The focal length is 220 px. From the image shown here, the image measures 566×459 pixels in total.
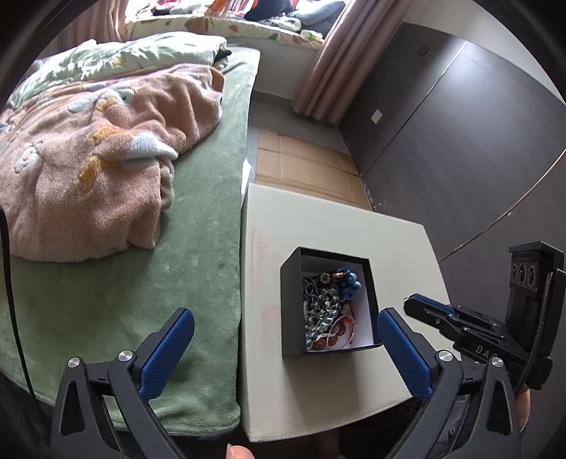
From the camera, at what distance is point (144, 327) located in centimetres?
18.5

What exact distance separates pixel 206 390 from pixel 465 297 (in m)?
0.848

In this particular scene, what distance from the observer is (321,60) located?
104.4 cm

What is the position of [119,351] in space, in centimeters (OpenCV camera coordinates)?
(-17.7, 11.4, 16.1)

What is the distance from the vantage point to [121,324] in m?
0.176

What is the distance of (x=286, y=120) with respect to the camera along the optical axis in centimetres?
141.4

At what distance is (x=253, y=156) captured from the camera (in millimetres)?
1076

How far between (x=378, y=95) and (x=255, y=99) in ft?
3.033

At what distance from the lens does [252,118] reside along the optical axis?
50.87 inches

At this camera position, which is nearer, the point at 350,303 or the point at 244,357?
the point at 244,357

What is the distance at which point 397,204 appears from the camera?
39.39 inches

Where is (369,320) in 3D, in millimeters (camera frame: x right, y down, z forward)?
(104, 92, 241)

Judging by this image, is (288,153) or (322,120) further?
(322,120)

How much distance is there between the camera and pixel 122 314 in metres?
0.182

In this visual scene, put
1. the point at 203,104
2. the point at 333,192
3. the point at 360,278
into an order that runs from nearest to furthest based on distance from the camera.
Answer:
the point at 360,278
the point at 203,104
the point at 333,192

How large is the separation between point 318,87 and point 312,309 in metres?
1.569

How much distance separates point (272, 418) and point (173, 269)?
0.671 feet

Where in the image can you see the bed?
(117, 282)
